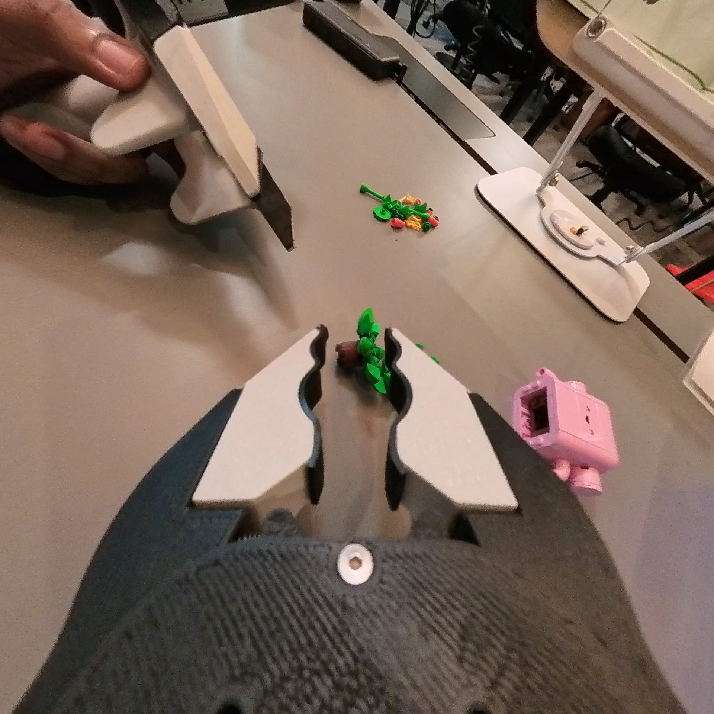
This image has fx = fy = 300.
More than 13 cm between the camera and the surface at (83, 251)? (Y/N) Y.
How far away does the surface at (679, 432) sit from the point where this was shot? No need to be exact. Approximately 26 cm.
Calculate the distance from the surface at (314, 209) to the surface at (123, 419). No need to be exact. Approximately 20 cm.
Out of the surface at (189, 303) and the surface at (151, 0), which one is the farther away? The surface at (189, 303).
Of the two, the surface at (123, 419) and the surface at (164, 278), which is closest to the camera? The surface at (123, 419).
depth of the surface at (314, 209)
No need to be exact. Approximately 24 cm.
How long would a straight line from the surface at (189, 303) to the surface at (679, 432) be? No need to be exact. Approximately 40 cm.
